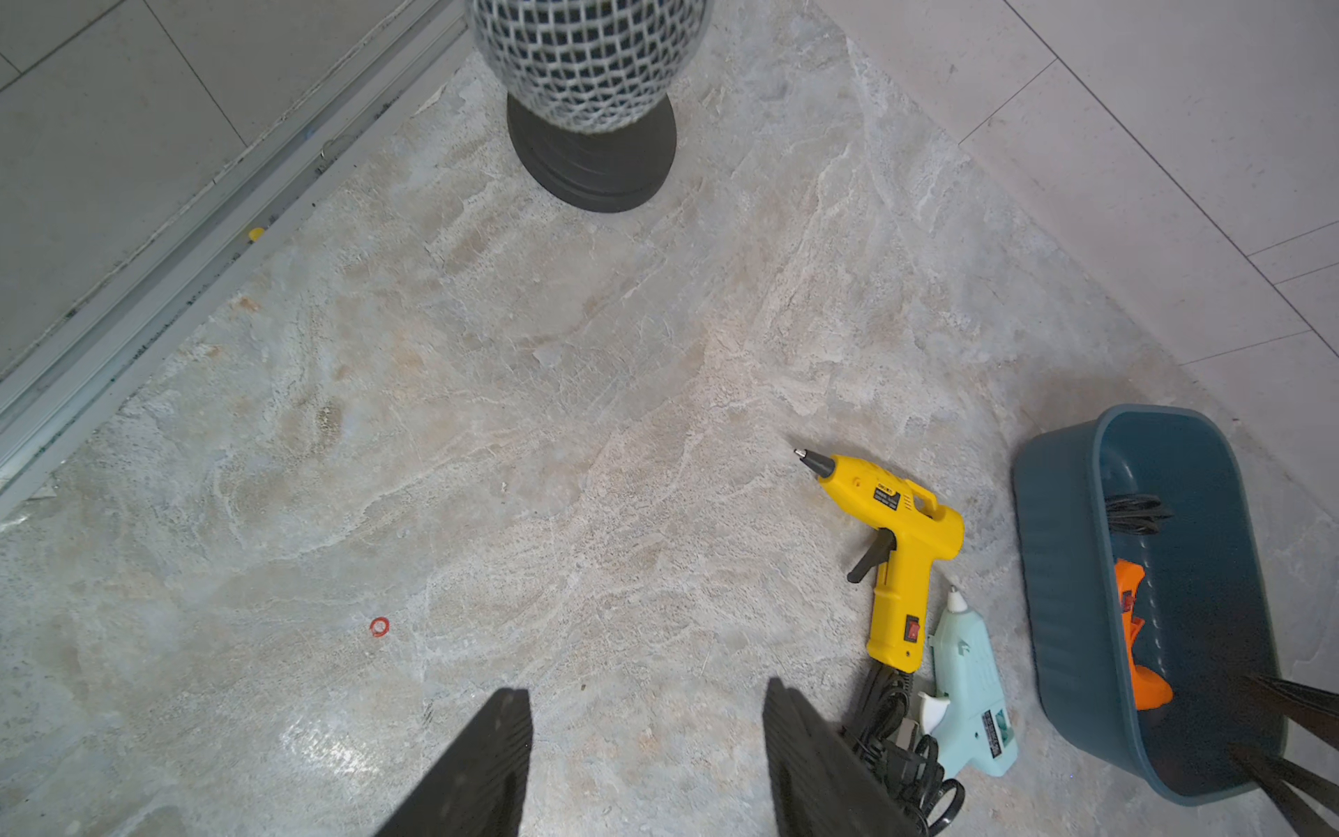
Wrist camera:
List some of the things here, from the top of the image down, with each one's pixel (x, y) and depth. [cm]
1. yellow glue gun: [915, 531], 31.3 cm
2. blue plastic bin: [1201, 601], 37.6 cm
3. light blue glue gun: [969, 720], 30.5 cm

